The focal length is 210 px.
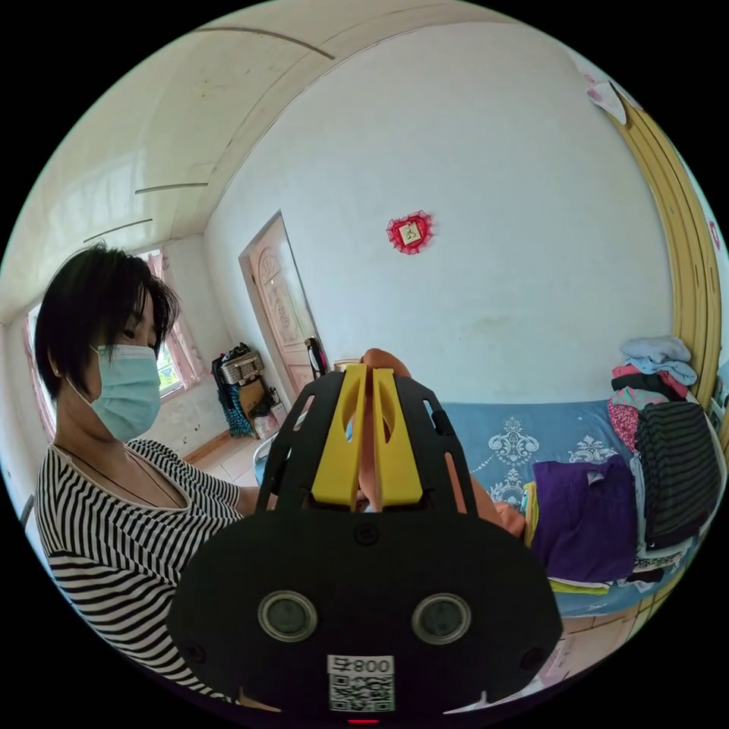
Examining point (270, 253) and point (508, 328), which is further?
point (270, 253)

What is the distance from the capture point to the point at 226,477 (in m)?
1.933

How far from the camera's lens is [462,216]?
763mm

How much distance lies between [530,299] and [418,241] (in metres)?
0.597

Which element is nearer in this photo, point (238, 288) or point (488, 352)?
point (488, 352)

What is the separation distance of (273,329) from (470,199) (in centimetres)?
201.6

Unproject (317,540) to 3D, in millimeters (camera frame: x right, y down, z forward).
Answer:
(-12, 42, 43)

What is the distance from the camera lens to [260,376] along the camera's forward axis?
239.2cm

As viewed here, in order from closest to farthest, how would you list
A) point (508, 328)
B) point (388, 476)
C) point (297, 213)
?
point (388, 476) < point (508, 328) < point (297, 213)

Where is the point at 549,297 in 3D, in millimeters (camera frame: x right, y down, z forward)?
(785, -319, 682)

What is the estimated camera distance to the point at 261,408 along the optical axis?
7.746 feet

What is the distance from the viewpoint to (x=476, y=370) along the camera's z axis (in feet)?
3.312

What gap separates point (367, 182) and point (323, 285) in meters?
0.717

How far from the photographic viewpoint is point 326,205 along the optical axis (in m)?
1.097

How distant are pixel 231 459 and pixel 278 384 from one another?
1176 millimetres

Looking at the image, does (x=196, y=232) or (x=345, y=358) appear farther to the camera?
(x=196, y=232)

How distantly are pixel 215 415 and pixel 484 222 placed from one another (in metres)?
3.439

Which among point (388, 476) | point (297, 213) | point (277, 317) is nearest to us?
point (388, 476)

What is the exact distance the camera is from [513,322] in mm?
817

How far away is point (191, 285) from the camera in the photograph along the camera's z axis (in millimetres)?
2172

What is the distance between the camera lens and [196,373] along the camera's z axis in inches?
88.60

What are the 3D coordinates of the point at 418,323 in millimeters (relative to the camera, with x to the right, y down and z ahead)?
(278, -256, 1105)

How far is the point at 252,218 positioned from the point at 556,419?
8.452ft
